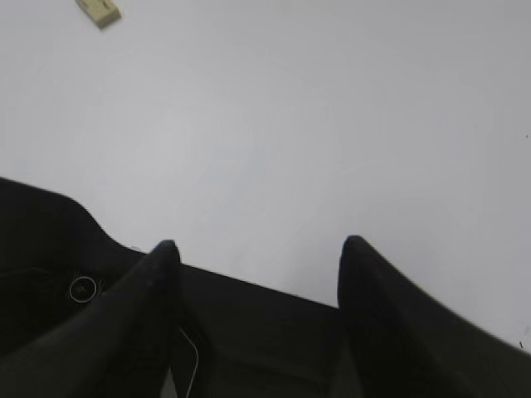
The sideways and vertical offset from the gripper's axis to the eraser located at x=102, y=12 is 121 millimetres to the left and 63 millimetres up.
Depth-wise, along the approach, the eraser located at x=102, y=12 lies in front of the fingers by 253 millimetres.
